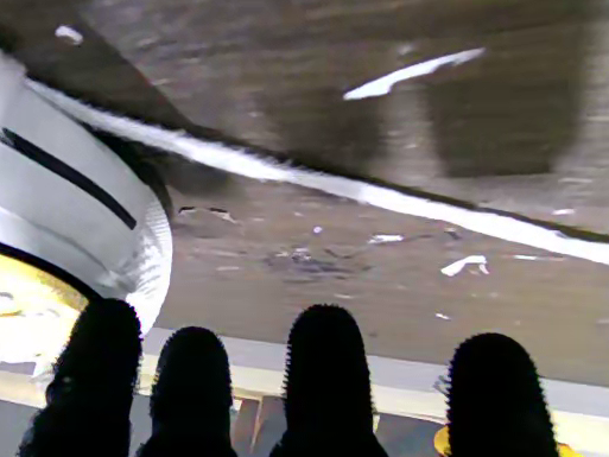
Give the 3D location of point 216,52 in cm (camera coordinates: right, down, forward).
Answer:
(-1.5, -2.9, 10.5)

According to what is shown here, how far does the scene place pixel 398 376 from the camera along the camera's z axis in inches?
18.52

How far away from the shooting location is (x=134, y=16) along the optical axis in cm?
9.7

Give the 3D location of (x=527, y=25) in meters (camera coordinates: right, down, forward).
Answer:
(0.029, -0.027, 0.092)

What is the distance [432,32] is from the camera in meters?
0.095

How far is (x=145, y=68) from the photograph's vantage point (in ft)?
0.371

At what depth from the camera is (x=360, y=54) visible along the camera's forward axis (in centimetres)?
10.1

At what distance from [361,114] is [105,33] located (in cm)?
4.8

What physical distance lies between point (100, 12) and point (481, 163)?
0.265ft

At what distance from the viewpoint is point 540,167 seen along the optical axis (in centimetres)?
13.8

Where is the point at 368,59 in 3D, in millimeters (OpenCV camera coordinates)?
(9, -26, 103)

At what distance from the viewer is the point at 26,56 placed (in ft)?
0.366

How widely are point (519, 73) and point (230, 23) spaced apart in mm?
43

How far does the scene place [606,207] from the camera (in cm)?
15.4

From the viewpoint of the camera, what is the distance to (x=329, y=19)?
93 millimetres
